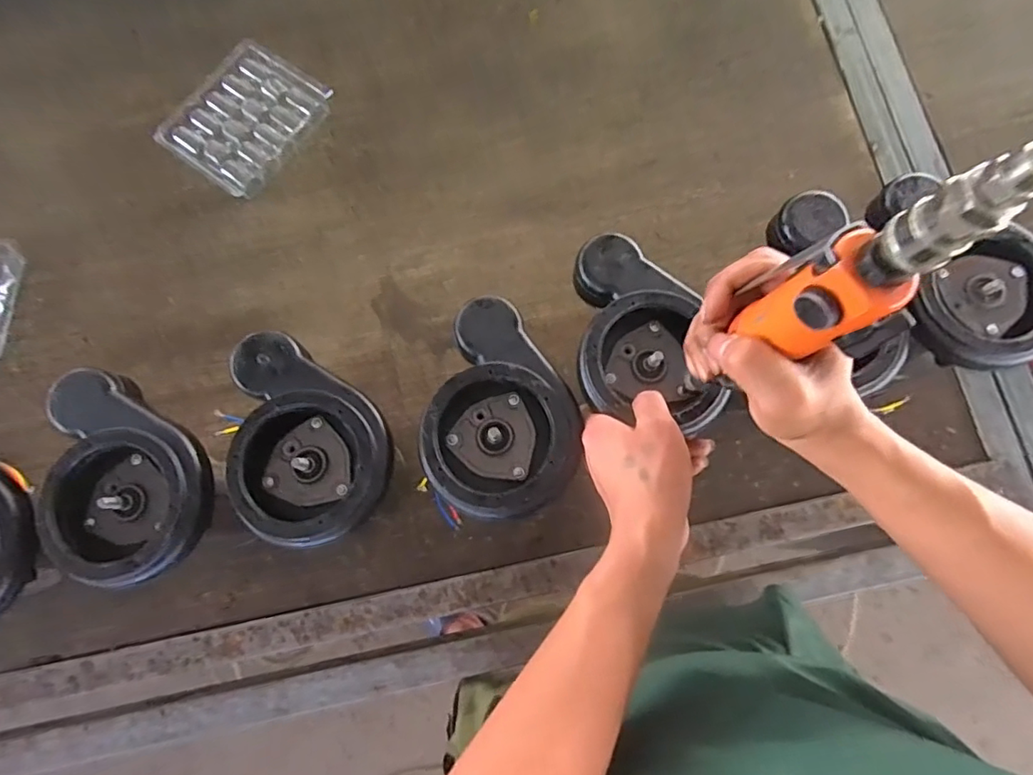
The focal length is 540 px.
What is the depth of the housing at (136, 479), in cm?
41.4
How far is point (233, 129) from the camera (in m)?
0.661
